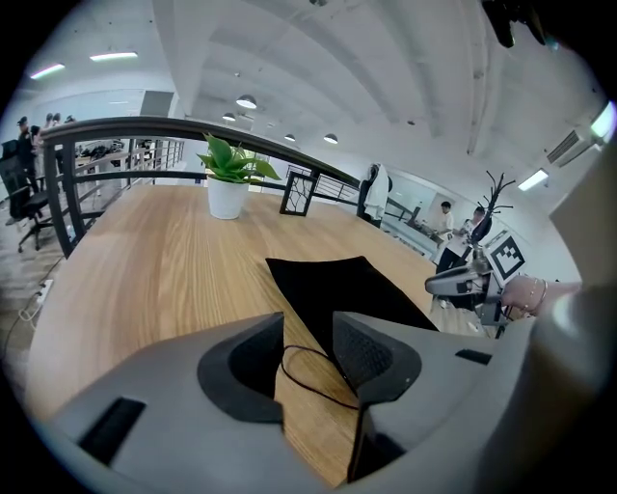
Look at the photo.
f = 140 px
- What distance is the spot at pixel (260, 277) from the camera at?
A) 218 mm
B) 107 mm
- A)
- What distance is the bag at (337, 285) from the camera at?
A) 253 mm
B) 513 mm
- A)
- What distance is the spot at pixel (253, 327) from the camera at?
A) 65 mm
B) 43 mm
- A)
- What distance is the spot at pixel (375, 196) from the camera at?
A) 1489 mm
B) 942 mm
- B)
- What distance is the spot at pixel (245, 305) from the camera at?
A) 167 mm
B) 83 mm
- A)
